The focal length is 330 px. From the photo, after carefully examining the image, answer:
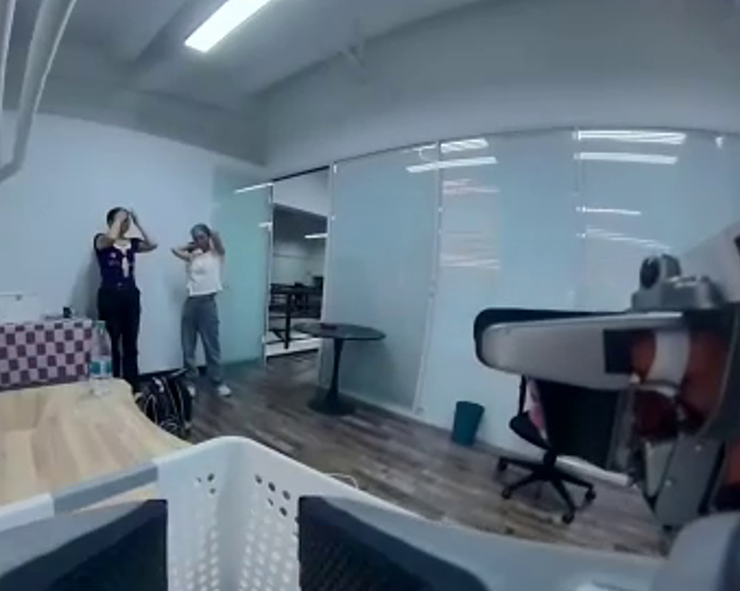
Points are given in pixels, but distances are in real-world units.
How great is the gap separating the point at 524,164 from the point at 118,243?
9.544 ft

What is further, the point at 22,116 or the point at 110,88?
the point at 110,88

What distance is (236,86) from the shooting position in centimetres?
294.1

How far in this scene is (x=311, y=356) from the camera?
391.8 centimetres

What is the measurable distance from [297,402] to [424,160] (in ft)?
7.184

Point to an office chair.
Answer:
(586, 424)

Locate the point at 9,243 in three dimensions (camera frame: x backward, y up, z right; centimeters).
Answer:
(-138.2, 48.2, -238.7)

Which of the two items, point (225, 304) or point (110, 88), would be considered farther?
point (225, 304)

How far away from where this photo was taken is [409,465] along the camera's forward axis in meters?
1.975

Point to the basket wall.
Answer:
(230, 513)

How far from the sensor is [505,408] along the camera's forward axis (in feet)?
7.851

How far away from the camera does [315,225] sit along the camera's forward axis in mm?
3666

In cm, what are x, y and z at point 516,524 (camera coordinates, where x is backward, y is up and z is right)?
(-156.3, -112.9, 85.0)

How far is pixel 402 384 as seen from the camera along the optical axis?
2.767 meters

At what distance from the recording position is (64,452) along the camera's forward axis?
37.1cm

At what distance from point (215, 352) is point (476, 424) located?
2.180 metres

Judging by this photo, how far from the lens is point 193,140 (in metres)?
2.702

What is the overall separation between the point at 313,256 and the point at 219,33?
237.8 centimetres
